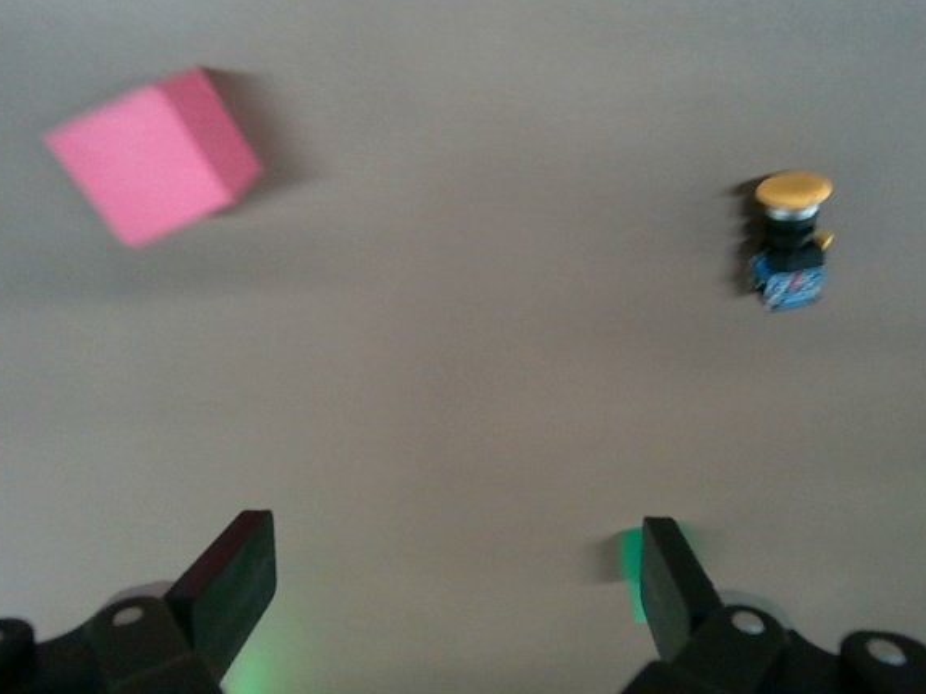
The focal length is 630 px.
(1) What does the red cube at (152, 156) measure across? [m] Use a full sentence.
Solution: The red cube at (152, 156) is approximately 0.082 m in width.
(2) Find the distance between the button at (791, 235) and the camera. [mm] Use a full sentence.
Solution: The z-distance from the camera to the button at (791, 235) is 361 mm.
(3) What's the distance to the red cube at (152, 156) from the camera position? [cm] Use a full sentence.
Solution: Seen from the camera, the red cube at (152, 156) lies at a depth of 28.4 cm.
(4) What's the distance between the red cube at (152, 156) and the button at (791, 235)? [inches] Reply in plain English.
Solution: Straight-line distance, the red cube at (152, 156) to the button at (791, 235): 13.3 in.
